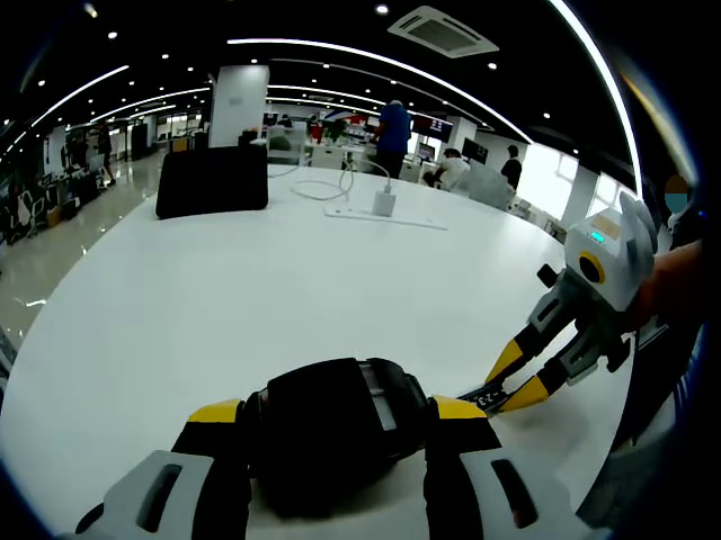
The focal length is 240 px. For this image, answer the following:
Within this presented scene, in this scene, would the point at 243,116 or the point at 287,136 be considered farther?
the point at 243,116

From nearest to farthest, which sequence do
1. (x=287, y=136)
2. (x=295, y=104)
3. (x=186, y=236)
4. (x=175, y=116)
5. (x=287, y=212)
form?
(x=186, y=236) < (x=287, y=212) < (x=287, y=136) < (x=175, y=116) < (x=295, y=104)

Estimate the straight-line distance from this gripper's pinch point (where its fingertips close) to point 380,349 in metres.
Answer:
0.090

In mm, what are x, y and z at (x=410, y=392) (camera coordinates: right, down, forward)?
(25, 41, 84)

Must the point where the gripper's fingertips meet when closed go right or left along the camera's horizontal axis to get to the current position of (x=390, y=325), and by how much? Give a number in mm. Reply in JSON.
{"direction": "right", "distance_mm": 40}

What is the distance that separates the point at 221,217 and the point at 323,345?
0.314 metres

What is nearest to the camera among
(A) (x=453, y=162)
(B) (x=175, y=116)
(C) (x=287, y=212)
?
(C) (x=287, y=212)

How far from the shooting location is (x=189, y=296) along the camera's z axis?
0.206 meters

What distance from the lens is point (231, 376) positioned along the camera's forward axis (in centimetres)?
15.3

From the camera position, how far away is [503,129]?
4.204 m

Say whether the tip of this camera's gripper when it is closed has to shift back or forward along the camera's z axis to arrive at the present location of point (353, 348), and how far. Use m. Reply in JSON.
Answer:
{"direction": "forward", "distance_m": 0.083}

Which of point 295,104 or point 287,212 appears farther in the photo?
point 295,104

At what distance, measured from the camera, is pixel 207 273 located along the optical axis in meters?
0.241

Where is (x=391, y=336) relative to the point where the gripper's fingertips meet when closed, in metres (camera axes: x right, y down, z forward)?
(0.039, -0.011, 0.101)

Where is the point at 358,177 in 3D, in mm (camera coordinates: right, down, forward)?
(51, -420, 860)

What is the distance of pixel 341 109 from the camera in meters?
5.042

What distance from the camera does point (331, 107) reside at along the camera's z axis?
5.000 metres

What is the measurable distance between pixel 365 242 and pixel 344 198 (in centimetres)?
23.7

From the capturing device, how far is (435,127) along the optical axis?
3.086 metres

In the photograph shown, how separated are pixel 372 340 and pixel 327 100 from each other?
679.0 centimetres

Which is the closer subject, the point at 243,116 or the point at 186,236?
the point at 186,236

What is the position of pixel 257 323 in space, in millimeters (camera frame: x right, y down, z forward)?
(-78, 33, 200)

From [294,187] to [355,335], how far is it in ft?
1.665

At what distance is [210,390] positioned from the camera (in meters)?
0.139

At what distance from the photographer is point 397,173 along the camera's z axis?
283.4cm

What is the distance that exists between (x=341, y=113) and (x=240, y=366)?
657.1cm

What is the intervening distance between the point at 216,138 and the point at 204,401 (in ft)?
19.495
